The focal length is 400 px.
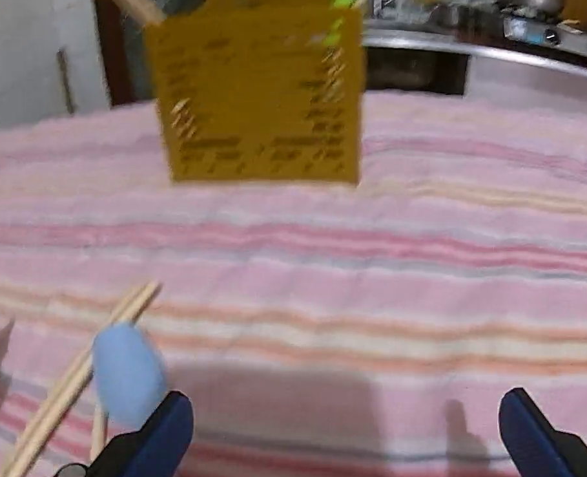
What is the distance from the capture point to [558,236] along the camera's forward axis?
0.214 metres

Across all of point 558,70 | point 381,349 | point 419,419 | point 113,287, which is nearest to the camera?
point 419,419

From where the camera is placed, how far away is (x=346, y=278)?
0.668 ft

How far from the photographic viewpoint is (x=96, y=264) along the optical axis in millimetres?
234

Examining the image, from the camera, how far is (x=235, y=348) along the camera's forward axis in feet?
0.570

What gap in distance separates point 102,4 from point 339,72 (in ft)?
5.753

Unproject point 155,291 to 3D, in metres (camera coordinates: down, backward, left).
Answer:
(0.027, -0.209, 0.076)

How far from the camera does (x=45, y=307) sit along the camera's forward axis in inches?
8.14

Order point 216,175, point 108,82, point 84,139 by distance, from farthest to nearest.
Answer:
point 108,82
point 84,139
point 216,175

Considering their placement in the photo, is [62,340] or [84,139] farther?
[84,139]

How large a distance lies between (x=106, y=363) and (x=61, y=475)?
0.339 ft

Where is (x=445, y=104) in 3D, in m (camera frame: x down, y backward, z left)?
(-0.151, -0.397, -0.162)

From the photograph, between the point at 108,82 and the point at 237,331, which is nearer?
the point at 237,331

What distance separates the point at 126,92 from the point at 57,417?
1851 millimetres

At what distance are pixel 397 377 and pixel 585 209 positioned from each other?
0.209m

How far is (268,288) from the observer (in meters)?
0.203

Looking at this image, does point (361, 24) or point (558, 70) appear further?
point (558, 70)

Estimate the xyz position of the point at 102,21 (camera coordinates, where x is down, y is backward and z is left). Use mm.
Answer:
(-990, -1461, 885)

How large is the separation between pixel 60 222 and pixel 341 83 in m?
0.236

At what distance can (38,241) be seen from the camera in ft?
0.869

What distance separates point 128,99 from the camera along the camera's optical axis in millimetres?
1698

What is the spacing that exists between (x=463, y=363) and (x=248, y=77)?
218mm

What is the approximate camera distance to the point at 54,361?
174 millimetres
